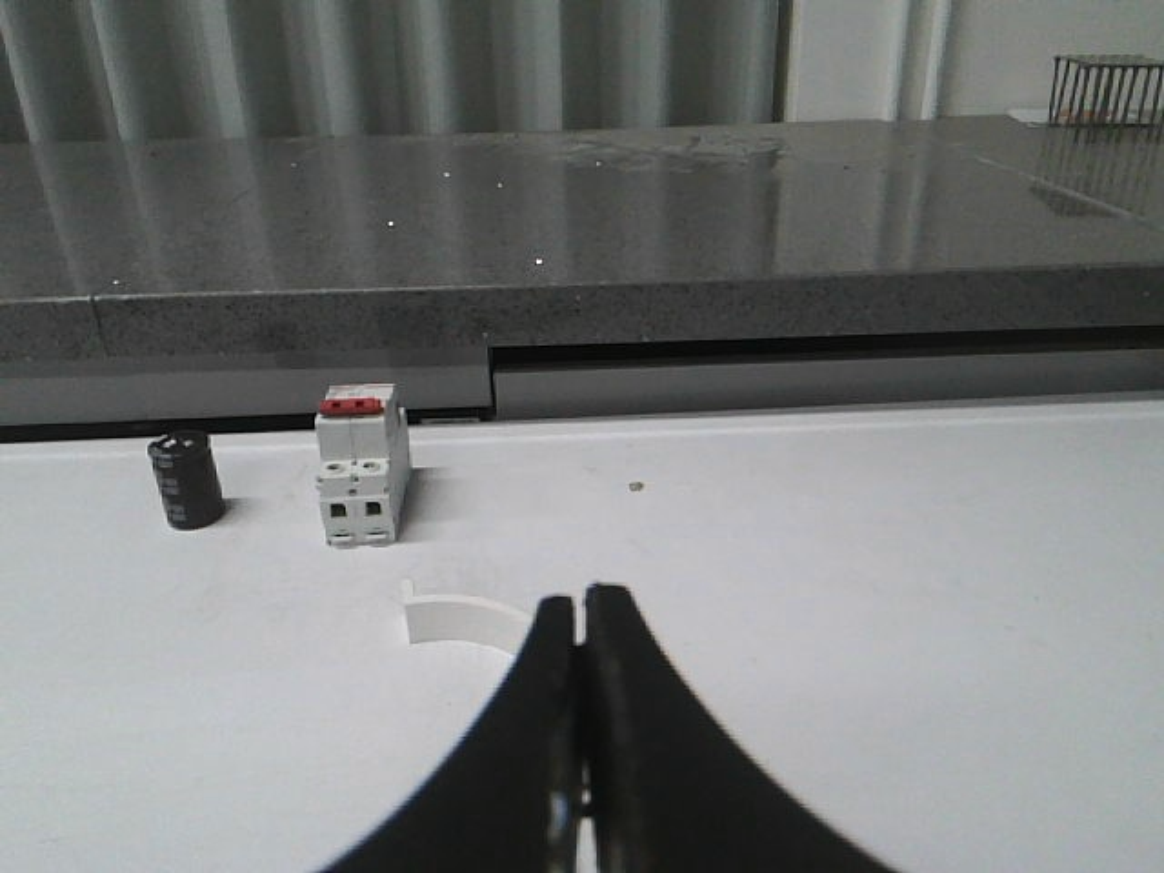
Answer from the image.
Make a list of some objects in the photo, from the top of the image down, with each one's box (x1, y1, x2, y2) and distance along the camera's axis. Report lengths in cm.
black wire rack: [1048, 55, 1164, 127]; 105.9 cm
black cylinder: [147, 431, 226, 531]; 46.5 cm
white curved plastic piece: [402, 580, 531, 655]; 39.6 cm

